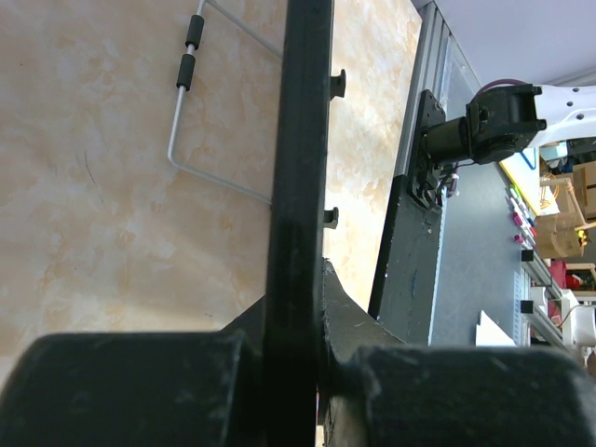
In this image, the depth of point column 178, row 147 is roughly 27.2 centimeters.
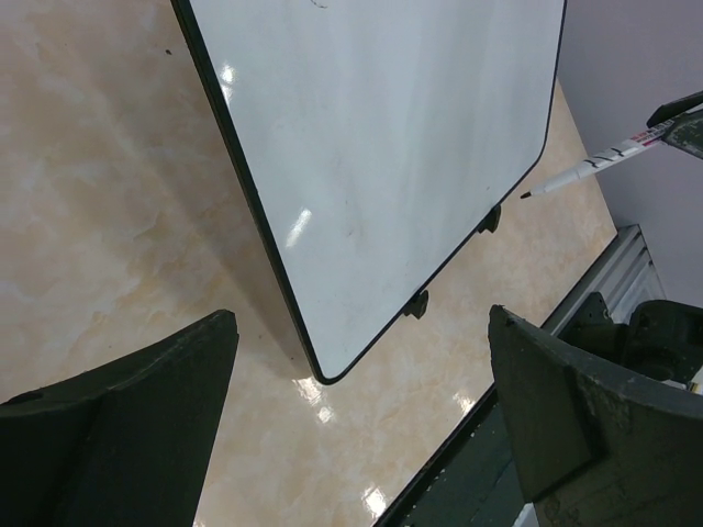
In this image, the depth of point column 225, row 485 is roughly 30.8 centimeters.
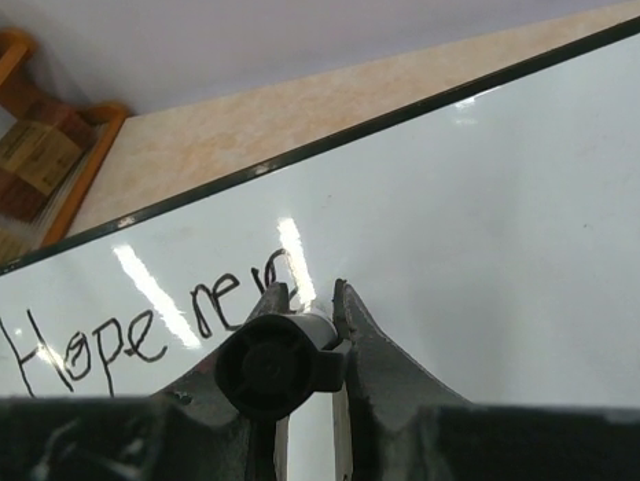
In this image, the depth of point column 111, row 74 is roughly 71.3 centimeters.
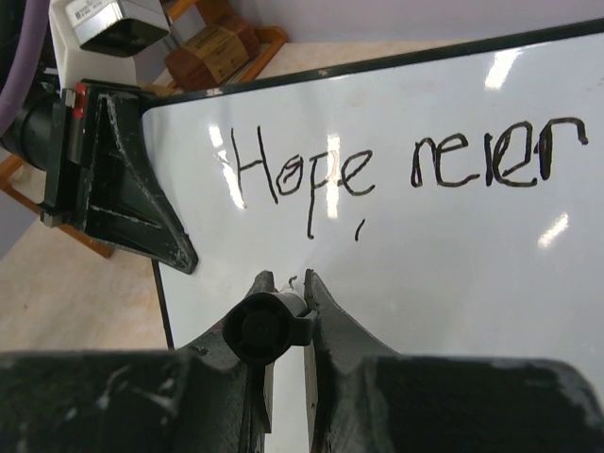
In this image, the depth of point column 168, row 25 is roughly 23.4 centimeters.
